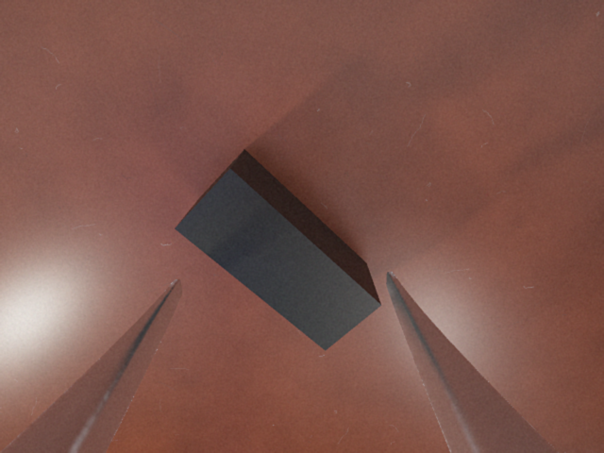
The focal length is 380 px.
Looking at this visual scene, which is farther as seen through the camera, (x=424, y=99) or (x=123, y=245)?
(x=123, y=245)

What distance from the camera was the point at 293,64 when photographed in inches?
6.85

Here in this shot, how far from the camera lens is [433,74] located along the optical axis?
17.6 cm

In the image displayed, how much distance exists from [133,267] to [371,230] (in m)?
0.131

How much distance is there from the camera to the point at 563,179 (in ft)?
0.638

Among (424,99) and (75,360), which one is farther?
(75,360)

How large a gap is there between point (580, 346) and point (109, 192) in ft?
0.933

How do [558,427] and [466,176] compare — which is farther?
[558,427]

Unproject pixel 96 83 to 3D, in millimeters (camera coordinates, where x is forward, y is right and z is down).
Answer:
(177, -94, -66)

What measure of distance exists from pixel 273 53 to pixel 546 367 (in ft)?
0.796

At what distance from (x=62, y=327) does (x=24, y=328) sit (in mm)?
23

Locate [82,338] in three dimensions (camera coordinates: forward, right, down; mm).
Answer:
(229, -131, 67)

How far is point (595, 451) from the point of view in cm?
26.6

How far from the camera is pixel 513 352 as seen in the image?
23.4 centimetres

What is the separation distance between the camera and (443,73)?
176 mm

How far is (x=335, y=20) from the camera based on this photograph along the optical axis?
0.168 m

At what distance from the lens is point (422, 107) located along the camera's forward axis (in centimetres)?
18.1

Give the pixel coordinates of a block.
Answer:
(281, 252)
